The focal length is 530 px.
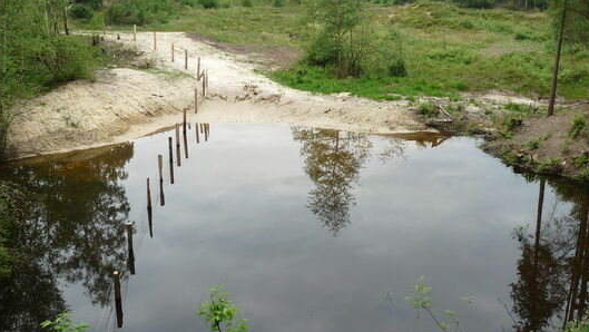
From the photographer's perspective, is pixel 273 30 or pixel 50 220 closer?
pixel 50 220

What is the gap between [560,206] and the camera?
70.2 ft

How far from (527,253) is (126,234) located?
1384 centimetres

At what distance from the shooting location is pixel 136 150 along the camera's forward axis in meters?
29.4

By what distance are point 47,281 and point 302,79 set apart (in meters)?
27.7

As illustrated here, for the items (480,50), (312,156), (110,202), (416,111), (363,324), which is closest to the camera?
(363,324)

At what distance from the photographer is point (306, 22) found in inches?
1716

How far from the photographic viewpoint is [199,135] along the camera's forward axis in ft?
106

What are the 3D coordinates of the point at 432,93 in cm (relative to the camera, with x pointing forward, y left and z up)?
(3695, -973, 514)

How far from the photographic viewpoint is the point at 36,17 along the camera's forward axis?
2958cm

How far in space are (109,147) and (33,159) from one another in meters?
3.90

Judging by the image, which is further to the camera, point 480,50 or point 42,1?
point 480,50

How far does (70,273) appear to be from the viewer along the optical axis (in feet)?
53.6

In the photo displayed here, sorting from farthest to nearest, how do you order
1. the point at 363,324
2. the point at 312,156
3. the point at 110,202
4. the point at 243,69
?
the point at 243,69
the point at 312,156
the point at 110,202
the point at 363,324

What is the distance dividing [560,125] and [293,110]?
16316 mm

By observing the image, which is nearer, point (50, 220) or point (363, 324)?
point (363, 324)

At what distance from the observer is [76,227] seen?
1950 centimetres

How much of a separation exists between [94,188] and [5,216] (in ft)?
19.0

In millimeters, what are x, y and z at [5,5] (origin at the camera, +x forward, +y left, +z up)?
(25980, 13935, 7757)

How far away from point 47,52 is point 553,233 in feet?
92.8

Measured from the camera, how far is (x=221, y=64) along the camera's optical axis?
143 ft

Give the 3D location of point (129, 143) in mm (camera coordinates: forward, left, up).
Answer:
(30704, 9445, 1314)

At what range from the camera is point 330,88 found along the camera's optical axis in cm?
3800
